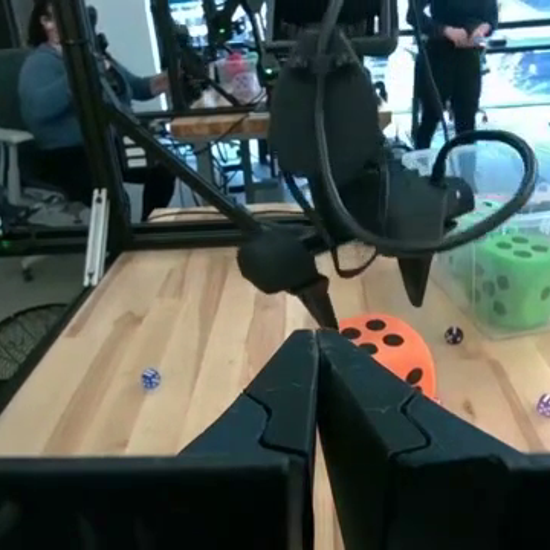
sideways offset the green die at (520, 262) vs gripper
[m] No need to be exact.
Answer: 0.23 m right or so.
the 3d offset from hand to the tiny purple die at (547, 404) in hand frame
[m] No need to be exact.
Answer: 0.22 m right, 0.20 m down and 0.27 m forward in the gripper frame.
Along the approach vector, what's the offset from the TCP to the green die at (520, 262) (m)? No need to be exact.
Answer: 0.36 m forward.
